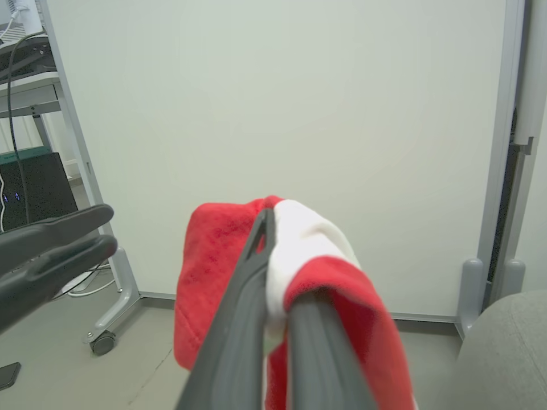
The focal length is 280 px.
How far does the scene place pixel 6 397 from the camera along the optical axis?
67.5cm

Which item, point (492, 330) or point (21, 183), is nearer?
point (492, 330)

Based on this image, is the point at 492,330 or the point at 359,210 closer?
the point at 492,330

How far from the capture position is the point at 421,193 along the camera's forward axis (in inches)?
22.52

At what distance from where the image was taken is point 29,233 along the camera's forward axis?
5.16 inches

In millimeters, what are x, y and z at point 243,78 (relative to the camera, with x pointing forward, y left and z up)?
(586, 64, 268)

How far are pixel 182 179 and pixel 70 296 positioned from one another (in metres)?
0.783

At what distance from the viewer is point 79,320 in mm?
935

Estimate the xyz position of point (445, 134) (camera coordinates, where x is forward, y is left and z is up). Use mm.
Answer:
(521, -331, 136)

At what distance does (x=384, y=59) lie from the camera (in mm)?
505

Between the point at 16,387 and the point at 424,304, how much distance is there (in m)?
1.070

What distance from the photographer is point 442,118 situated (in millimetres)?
513

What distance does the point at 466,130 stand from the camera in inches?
20.03

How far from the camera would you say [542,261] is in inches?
21.83

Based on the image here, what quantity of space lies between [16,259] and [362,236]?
610 mm

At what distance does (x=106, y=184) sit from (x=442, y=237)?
2.866ft

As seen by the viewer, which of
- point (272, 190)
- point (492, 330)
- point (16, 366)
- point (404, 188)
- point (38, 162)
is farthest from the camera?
point (38, 162)

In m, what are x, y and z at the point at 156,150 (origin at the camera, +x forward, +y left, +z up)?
(0.706, 0.296, 0.139)

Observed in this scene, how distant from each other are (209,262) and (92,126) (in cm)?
80.6

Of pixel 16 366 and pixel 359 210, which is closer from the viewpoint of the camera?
pixel 359 210

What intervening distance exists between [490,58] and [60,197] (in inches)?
91.74

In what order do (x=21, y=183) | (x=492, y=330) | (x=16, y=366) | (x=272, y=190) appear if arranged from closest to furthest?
1. (x=492, y=330)
2. (x=272, y=190)
3. (x=16, y=366)
4. (x=21, y=183)

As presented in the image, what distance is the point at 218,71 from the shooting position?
0.594 m
